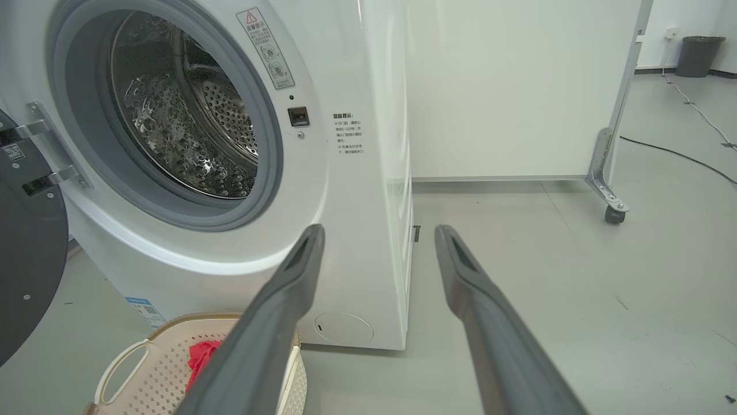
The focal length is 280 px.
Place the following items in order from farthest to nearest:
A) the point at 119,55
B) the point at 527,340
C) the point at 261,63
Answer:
the point at 119,55
the point at 261,63
the point at 527,340

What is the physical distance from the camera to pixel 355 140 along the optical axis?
308 mm

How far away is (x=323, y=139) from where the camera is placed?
12.92 inches

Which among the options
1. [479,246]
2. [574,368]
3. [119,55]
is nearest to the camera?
[119,55]

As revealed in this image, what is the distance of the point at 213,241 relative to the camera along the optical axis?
0.458 m

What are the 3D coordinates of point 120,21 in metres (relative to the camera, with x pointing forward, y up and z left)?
(0.359, 0.272, 0.327)

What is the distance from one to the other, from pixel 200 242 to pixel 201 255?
29 mm

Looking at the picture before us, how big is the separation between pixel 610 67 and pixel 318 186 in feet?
2.731

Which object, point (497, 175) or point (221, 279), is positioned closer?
point (221, 279)

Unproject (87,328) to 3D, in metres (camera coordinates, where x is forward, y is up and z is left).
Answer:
(0.697, -0.266, 0.716)

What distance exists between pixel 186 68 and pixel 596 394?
106.2cm

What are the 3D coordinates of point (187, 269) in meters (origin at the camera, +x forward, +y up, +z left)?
(0.480, -0.074, 0.306)

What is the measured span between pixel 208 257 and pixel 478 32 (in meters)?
0.805

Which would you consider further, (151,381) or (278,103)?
(151,381)

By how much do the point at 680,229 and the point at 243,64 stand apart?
109.3cm

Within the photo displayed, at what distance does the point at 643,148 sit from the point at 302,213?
148.3 centimetres

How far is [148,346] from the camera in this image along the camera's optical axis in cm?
46.7

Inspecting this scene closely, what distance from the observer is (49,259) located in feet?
1.263

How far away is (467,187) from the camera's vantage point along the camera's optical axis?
1.065 metres

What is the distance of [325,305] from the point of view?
48.0 cm

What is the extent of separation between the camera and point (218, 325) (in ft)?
1.678

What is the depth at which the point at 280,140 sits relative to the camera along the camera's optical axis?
343 mm

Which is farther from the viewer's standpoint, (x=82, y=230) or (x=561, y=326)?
(x=561, y=326)
